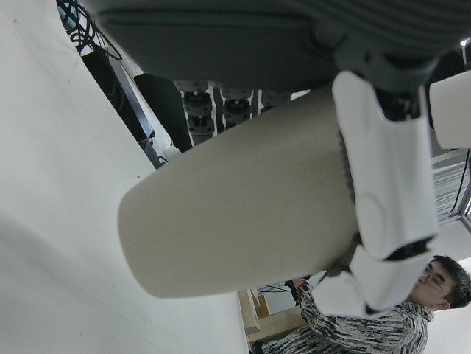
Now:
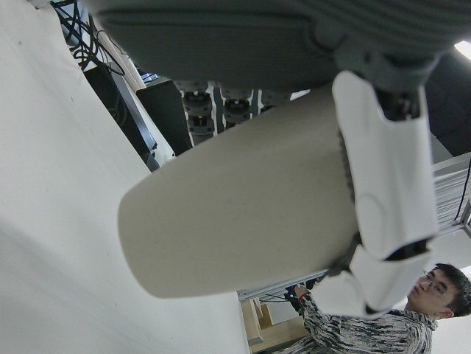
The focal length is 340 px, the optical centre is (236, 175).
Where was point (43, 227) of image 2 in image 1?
[39, 206]
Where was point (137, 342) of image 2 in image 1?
[135, 324]
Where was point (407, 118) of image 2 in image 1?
on the gripper
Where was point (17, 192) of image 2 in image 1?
[12, 170]
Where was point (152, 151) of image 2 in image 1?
[150, 139]
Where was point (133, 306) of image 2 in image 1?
[130, 289]
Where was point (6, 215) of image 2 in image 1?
[2, 192]
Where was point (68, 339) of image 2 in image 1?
[65, 318]
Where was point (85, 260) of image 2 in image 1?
[81, 241]
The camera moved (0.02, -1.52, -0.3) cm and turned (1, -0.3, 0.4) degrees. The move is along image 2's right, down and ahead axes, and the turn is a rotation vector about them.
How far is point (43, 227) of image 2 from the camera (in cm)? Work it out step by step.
In image 1: (39, 206)
Lens distortion: small
With the camera's turn undone = (39, 206) rotated by (-1, 0.3, -0.4) degrees = (41, 213)
Shift in y = 213 - 227 = -14 px
Pixels from centre = 213 - 175 = 38 px
Depth = (focal length * move down - pixels from centre * move ahead) / shift = (340 * (-1.52) - 38 * (-0.3)) / (-14) = (-516.8 - (-11.4)) / (-14) = -505.4 / (-14) = 36.1 cm
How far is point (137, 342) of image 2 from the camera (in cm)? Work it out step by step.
In image 1: (135, 324)
Lens distortion: small
With the camera's turn undone = (135, 324) rotated by (-1, 0.3, -0.4) degrees = (137, 332)
Shift in y = 332 - 342 = -10 px
Pixels from centre = 332 - 175 = 157 px
Depth = (focal length * move down - pixels from centre * move ahead) / shift = (340 * (-1.52) - 157 * (-0.3)) / (-10) = (-516.8 - (-47.1)) / (-10) = -469.7 / (-10) = 47.0 cm
